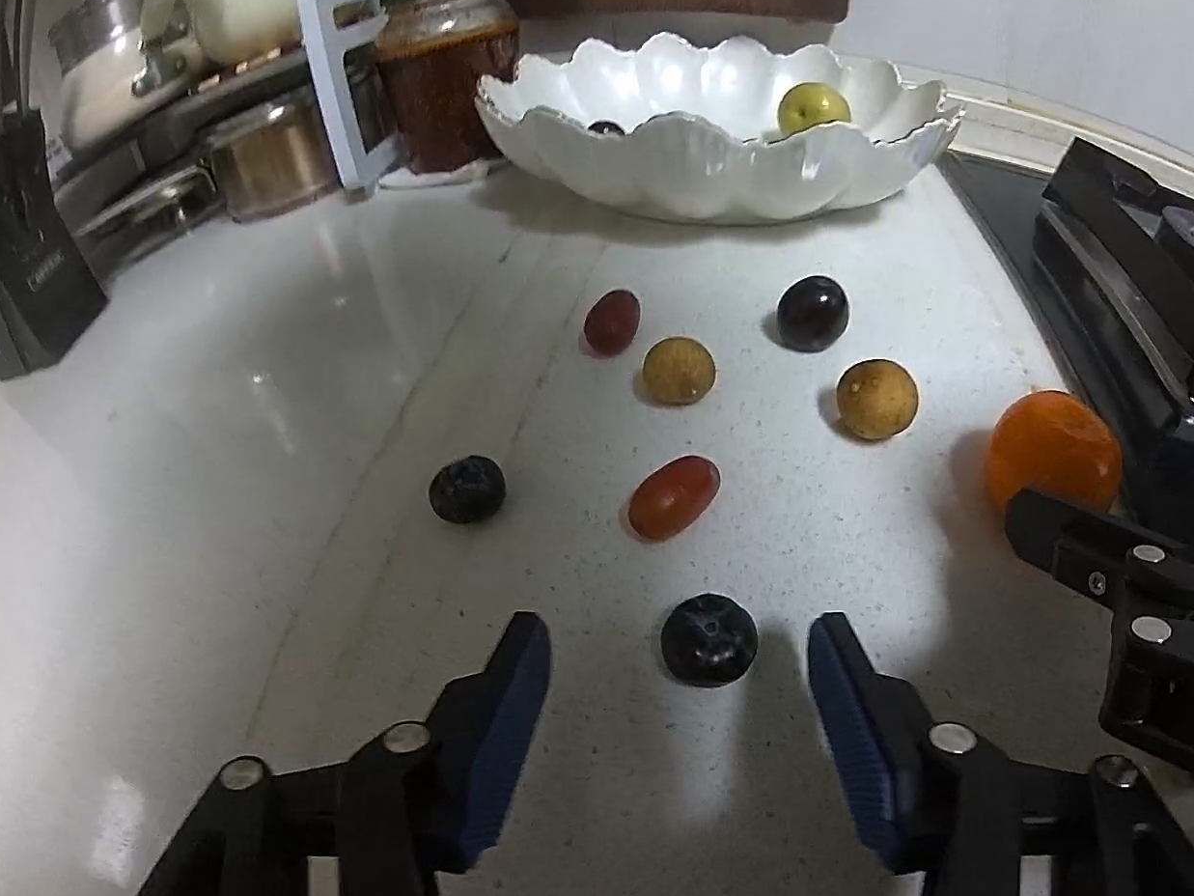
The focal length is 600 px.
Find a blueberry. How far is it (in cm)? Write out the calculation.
Position in the image: (710, 641)
Edges: (661, 657), (756, 626)
Size in the image = sqrt((756 - 661)^2 + (657 - 626)^2) = 100 px
Real size: about 2.3 cm
Distance from the camera = focal length * real size / size in the image = 600 * 2.3 / 100 = 13.8 cm
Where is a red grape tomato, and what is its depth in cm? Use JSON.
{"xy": [674, 497], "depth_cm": 15.8}
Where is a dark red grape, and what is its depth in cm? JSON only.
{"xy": [611, 322], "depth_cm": 21.0}
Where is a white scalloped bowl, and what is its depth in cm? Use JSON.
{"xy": [712, 173], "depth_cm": 22.7}
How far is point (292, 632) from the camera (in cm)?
14.2
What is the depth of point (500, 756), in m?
0.079
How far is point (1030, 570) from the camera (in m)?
0.152
